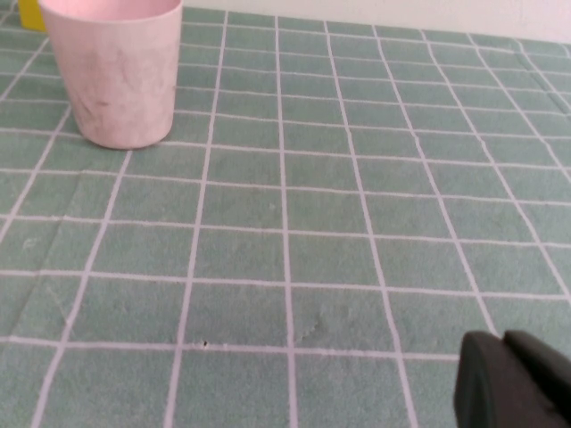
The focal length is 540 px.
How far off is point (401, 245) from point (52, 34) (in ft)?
0.73

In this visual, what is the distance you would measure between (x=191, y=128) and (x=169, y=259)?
0.13 m

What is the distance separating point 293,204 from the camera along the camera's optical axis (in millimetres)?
320

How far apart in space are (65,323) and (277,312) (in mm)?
94

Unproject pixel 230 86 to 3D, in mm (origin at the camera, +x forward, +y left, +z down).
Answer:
(427, 38, -106)

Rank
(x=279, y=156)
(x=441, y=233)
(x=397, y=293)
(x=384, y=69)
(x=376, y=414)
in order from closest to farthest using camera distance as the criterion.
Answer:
(x=376, y=414) → (x=397, y=293) → (x=441, y=233) → (x=279, y=156) → (x=384, y=69)

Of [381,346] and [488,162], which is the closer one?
[381,346]

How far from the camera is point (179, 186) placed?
0.32m

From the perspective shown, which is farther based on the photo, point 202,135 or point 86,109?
point 202,135

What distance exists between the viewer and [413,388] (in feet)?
0.76

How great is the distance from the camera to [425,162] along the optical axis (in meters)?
0.37

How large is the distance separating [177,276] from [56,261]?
59 mm

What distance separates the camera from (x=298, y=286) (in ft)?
0.88

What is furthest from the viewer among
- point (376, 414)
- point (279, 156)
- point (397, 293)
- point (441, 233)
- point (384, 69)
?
point (384, 69)

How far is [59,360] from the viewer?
0.22 meters

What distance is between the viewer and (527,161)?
383 mm

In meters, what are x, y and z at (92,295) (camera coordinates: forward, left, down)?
(0.252, 0.086, 0.035)

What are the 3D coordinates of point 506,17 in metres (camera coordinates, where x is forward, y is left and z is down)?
(0.562, -0.235, -0.211)

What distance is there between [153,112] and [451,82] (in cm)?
27.5

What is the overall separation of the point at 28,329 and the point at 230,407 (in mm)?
94

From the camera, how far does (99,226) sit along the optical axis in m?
0.29

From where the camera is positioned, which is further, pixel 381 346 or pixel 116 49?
pixel 116 49

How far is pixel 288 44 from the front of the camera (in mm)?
504
